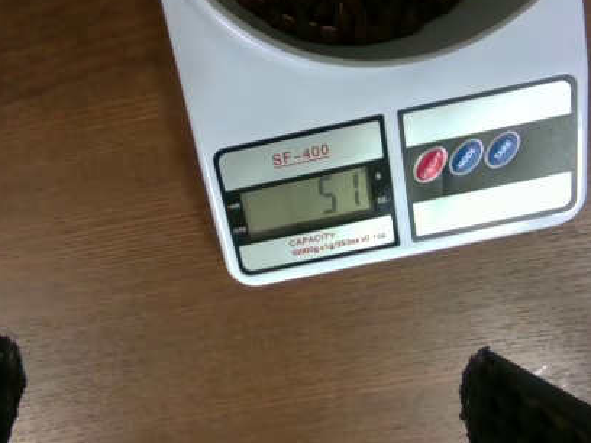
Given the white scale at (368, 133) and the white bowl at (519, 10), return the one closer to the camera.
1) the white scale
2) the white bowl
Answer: 2)
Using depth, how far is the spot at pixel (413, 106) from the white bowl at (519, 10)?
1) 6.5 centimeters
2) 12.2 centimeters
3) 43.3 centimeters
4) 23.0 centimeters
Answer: 1)
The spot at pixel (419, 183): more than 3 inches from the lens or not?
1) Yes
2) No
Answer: 1)
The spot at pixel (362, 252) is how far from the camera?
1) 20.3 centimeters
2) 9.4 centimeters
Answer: 1)
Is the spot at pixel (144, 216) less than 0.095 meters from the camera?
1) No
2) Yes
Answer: 1)
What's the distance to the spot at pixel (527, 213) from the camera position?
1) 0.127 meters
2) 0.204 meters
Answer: 2)
